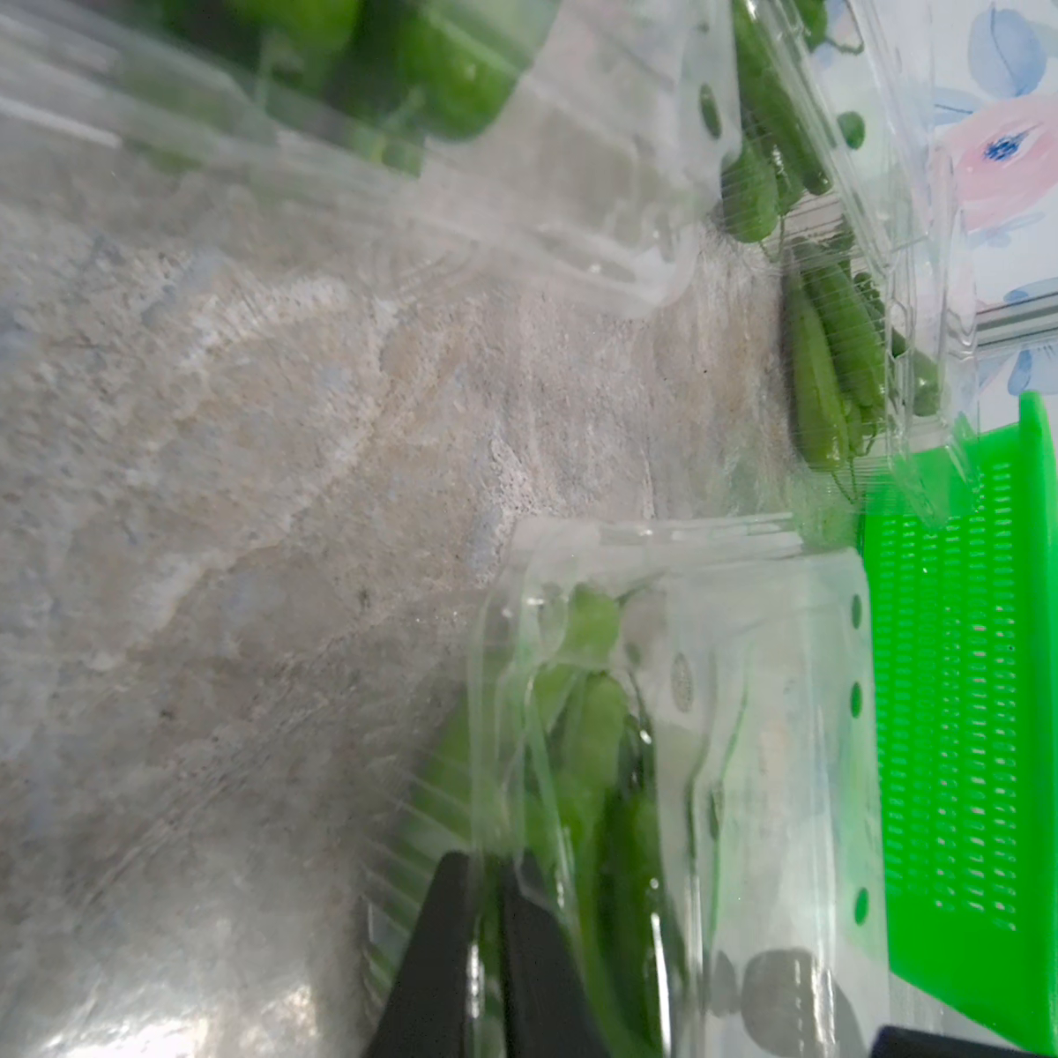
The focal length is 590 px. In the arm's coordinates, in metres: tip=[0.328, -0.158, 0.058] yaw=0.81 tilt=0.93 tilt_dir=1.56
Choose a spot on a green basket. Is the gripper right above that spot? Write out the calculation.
Green basket: pixel (968, 585)
Going straight down, the gripper lands at: (344, 809)
Offset right in the image ≈ 0.378 m
Offset up in the image ≈ 0.051 m
Image right, in the arm's axes = (cos(yaw), sin(yaw)) = (cos(0.81), sin(0.81)) = (0.689, 0.724)
Image up, in the arm's axes = (-sin(yaw), cos(yaw)) = (-0.724, 0.689)
Move = offset right · image right + offset up · image up = 0.378 · (0.689, 0.724) + 0.051 · (-0.724, 0.689) = (0.224, 0.309) m
New position = tip + move = (0.328, -0.158) + (0.224, 0.309) = (0.552, 0.151) m
Distance to move = √(0.224² + 0.309²) = 0.382 m
Lined up (within 0.02 m)? 0.382 ≥ 0.02, so no
